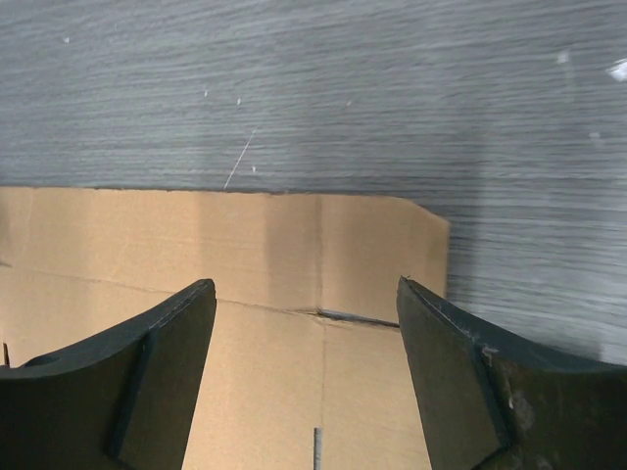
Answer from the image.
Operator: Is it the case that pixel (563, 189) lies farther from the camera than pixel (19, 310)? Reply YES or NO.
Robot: NO
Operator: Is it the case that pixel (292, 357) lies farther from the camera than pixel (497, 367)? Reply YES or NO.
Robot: YES
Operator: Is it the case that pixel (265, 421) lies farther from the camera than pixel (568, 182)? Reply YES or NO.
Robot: YES
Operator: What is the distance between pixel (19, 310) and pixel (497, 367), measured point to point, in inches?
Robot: A straight line from pixel (19, 310) to pixel (497, 367) would be 12.9 inches long.
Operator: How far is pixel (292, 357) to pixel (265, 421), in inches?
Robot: Straight-line distance, pixel (292, 357) to pixel (265, 421): 1.7 inches.
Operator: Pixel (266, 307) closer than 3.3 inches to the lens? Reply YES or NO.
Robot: NO
